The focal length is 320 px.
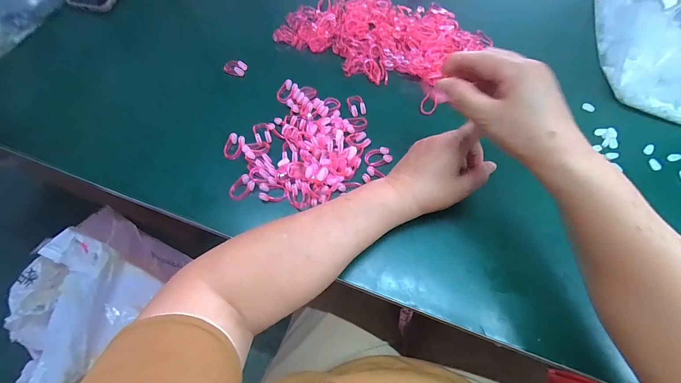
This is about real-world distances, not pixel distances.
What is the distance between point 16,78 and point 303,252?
2.211 ft

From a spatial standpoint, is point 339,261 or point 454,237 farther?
point 454,237

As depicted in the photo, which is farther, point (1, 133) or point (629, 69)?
point (1, 133)

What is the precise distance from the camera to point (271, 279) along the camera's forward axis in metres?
0.30

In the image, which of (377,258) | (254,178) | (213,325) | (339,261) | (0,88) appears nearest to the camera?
(213,325)

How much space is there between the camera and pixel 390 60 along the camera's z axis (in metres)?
0.50

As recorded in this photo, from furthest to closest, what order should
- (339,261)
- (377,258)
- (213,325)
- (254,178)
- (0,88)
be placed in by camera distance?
(0,88) > (254,178) > (377,258) > (339,261) > (213,325)

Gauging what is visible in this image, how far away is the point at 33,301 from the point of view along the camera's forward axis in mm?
652

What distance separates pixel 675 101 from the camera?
0.46m

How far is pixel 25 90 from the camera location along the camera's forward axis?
2.005ft

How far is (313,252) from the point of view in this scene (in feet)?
1.03

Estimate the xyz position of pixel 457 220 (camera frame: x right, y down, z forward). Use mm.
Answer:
(140, 35, 385)

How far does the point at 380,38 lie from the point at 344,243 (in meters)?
0.36

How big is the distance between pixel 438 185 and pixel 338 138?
14.2 centimetres

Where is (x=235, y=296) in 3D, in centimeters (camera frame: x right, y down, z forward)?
(-9.2, 9.2, 28.1)

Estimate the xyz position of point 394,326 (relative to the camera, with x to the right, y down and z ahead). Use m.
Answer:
(0.092, 0.228, 0.540)

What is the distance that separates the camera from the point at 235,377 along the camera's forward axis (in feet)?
0.84

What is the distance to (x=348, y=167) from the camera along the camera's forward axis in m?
0.41

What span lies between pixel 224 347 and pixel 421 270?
219mm

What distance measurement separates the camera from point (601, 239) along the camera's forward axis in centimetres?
25.6

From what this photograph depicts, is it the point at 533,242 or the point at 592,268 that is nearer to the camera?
the point at 592,268

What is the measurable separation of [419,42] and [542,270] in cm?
36.9
